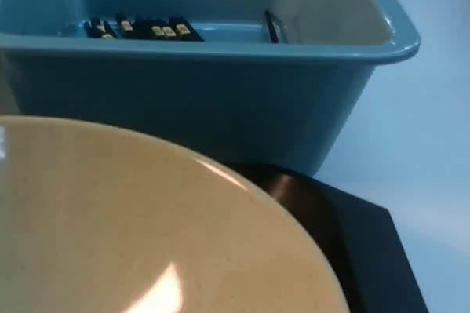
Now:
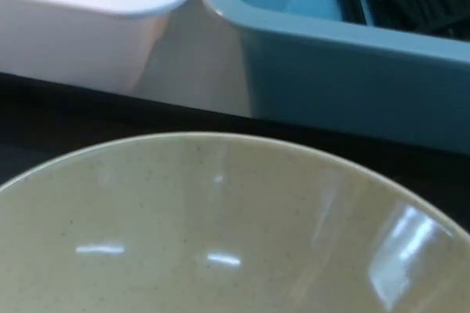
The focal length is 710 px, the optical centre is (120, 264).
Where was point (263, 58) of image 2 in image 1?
[23, 80]
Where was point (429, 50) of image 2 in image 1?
[163, 48]
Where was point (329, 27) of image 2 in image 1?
[76, 42]
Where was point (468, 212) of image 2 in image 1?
hidden
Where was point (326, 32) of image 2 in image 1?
[74, 45]
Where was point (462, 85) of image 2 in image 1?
[201, 84]
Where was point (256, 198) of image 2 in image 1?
[27, 174]
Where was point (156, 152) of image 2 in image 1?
out of view
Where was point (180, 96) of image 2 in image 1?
out of view
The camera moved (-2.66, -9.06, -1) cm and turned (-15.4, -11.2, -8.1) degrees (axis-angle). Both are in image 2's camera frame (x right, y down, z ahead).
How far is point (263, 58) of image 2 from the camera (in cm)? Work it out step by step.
In image 1: (23, 80)
Lens distortion: small
Corrected for the turn = (23, 80) rotated by (15.4, 11.2, 8.1) degrees = (204, -147)
Parallax in y = -147 − 58 = -205 px
Pixels from centre = -147 − 264 = -411 px
Depth = (focal length × move down − pixels from centre × move ahead) ÷ parallax = (710 × (-9.06) − (-411) × (-1)) ÷ (-205) = (-6432.6 − 411) ÷ (-205) = -6843.6 ÷ (-205) = 33.4 cm
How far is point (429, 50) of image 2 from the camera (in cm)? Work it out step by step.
In image 1: (163, 48)
Lens distortion: small
Corrected for the turn = (163, 48) rotated by (15.4, 11.2, 8.1) degrees = (373, -178)
Parallax in y = -178 − 50 = -228 px
Pixels from centre = -178 − 264 = -442 px
Depth = (focal length × move down − pixels from centre × move ahead) ÷ parallax = (710 × (-9.06) − (-442) × (-1)) ÷ (-228) = (-6432.6 − 442) ÷ (-228) = -6874.6 ÷ (-228) = 30.2 cm
